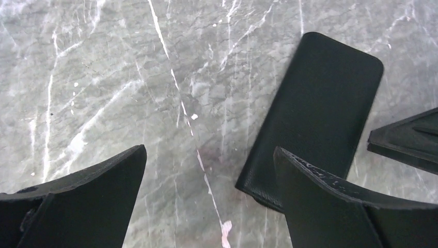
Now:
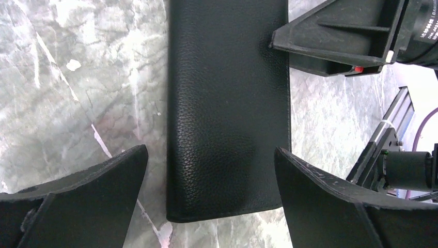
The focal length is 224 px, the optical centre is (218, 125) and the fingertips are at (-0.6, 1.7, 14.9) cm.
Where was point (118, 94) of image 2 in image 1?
[214, 134]
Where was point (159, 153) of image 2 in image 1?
[231, 174]
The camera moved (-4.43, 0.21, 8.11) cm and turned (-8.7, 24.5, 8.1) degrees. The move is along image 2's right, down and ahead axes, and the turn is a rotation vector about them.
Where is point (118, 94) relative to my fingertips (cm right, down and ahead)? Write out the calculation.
Same point in image 1: (214, 134)
Lens distortion: small
Without the rotation = (214, 134) rotated by (8.7, -24.5, -8.1) degrees = (110, 107)
Parallax in y = 107 - 94 = 13 px
Pixels from centre = 107 - 125 = -18 px
Depth = (focal length * move down - pixels from centre * move ahead) / parallax = (224 * 0.21 - (-18) * 8.11) / 13 = (47.04 - (-145.98)) / 13 = 193.02 / 13 = 14.8 cm
Right of the camera = (x - centre x) * depth / focal length = (118 - 218) * 14.8 / 224 = -6.6 cm
Down from the camera = (y - centre y) * depth / focal length = (94 - 125) * 14.8 / 224 = -2.0 cm
Offset = (right, down, depth) - fingertips = (-6.6, -2.0, 14.8) - (-0.6, 1.7, 14.9) = (-6.0, -3.7, -0.1) cm
Between the fingers? no
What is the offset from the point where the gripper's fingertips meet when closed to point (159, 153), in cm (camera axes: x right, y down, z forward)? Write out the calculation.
Same point in image 1: (231, 174)
Lens distortion: small
Without the rotation = (231, 174) rotated by (8.7, -24.5, -8.1) degrees = (137, 145)
Parallax in x = 137 - 159 = -22 px
Pixels from centre = 137 - 218 = -81 px
Depth = (focal length * move right - pixels from centre * move ahead) / parallax = (224 * (-4.43) - (-81) * 8.11) / (-22) = (-992.32 - (-656.91)) / (-22) = -335.41 / (-22) = 15.2 cm
Right of the camera = (x - centre x) * depth / focal length = (159 - 218) * 15.2 / 224 = -4.0 cm
Down from the camera = (y - centre y) * depth / focal length = (153 - 125) * 15.2 / 224 = 1.9 cm
Offset = (right, down, depth) - fingertips = (-4.0, 1.9, 15.2) - (-0.6, 1.7, 14.9) = (-3.4, 0.2, 0.3) cm
Between the fingers? maybe
